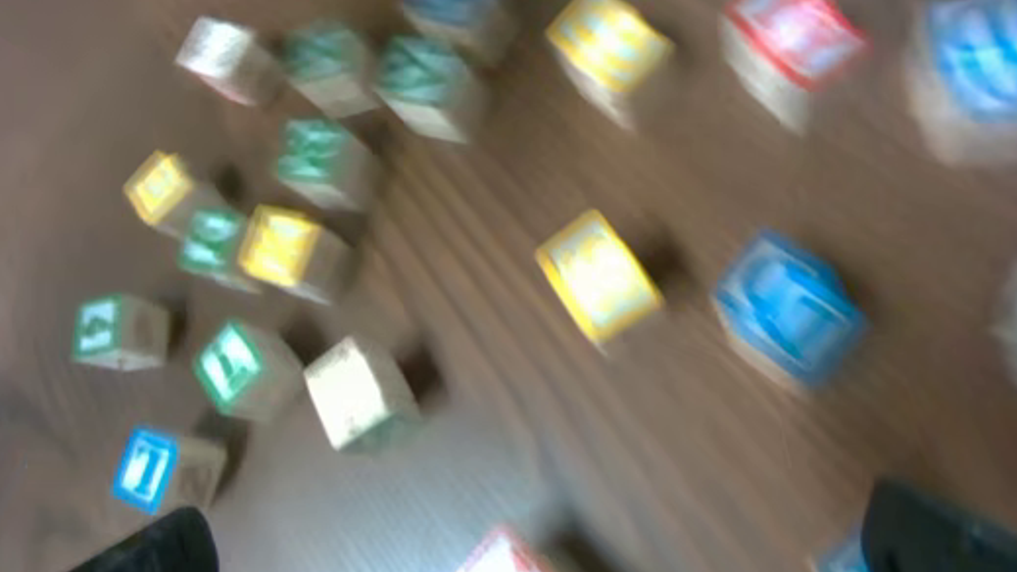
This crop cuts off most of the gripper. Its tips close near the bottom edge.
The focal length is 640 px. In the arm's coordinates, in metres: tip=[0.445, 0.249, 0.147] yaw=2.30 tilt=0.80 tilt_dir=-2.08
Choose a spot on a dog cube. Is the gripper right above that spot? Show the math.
Dog cube: at (792, 42)
Where the gripper would land: (656, 537)
Offset right in the image ~ 0.064 m
Offset up in the image ~ 0.171 m
Image right, in the arm's axes = (cos(yaw), sin(yaw)) = (cos(2.30), sin(2.30)) = (-0.666, 0.746)
Image up, in the arm's axes = (-sin(yaw), cos(yaw)) = (-0.746, -0.666)
Move = offset right * image right + offset up * image up = 0.064 * (-0.666, 0.746) + 0.171 * (-0.746, -0.666) = (-0.170, -0.066) m
Target = tip + move = (0.445, 0.249) + (-0.170, -0.066) = (0.275, 0.183) m
Length of the move = sqrt((-0.170)**2 + (-0.066)**2) = 0.182 m
Lined up (within 0.02 m)? 0.182 >= 0.02, so no
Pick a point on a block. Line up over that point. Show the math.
Block: at (122, 332)
Where the gripper would land: (656, 537)
Offset right in the image ~ -0.252 m
Offset up in the image ~ 0.092 m
Image right, in the arm's axes = (cos(yaw), sin(yaw)) = (cos(2.30), sin(2.30)) = (-0.666, 0.746)
Image up, in the arm's axes = (-sin(yaw), cos(yaw)) = (-0.746, -0.666)
Move = offset right * image right + offset up * image up = -0.252 * (-0.666, 0.746) + 0.092 * (-0.746, -0.666) = (0.099, -0.249) m
Target = tip + move = (0.445, 0.249) + (0.099, -0.249) = (0.544, 0.000) m
Length of the move = sqrt(0.099**2 + (-0.249)**2) = 0.268 m
Lined up to begin with (within 0.02 m)? 0.268 >= 0.02, so no
